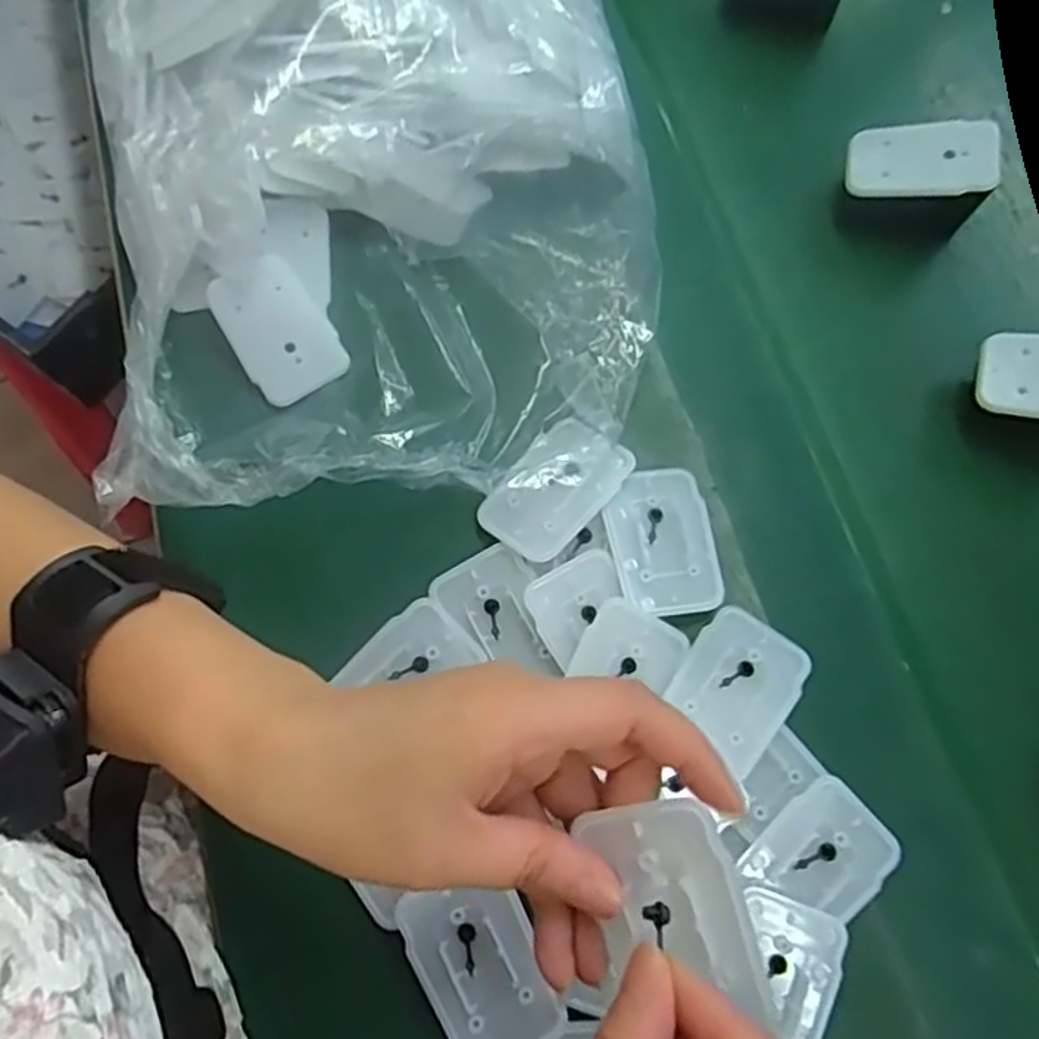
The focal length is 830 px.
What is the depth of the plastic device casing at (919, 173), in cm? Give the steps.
Edges: (843, 180), (1001, 180)
True size ≈ 8.1 cm
Size in pixels = 1001 − 843 = 158 px
Depth = focal length × true size / size in pixels = 830 × 8.1 / 158 = 42.6 cm
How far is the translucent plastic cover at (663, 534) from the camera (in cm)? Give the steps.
Edges: (643, 471), (679, 616)
True size ≈ 6.5 cm
Size in pixels = √((679 − 643)² + (616 − 471)²) = 149 px
Depth = focal length × true size / size in pixels = 830 × 6.5 / 149 = 36.2 cm
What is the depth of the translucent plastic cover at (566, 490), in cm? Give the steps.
Edges: (603, 434), (508, 546)
True size ≈ 6.6 cm
Size in pixels = √((603 − 508)² + (546 − 434)²) = 147 px
Depth = focal length × true size / size in pixels = 830 × 6.6 / 147 = 37.3 cm
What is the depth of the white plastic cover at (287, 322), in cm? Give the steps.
Edges: (222, 276), (296, 403)
True size ≈ 7.1 cm
Size in pixels = √((296 − 222)² + (403 − 276)²) = 147 px
Depth = focal length × true size / size in pixels = 830 × 7.1 / 147 = 40.1 cm
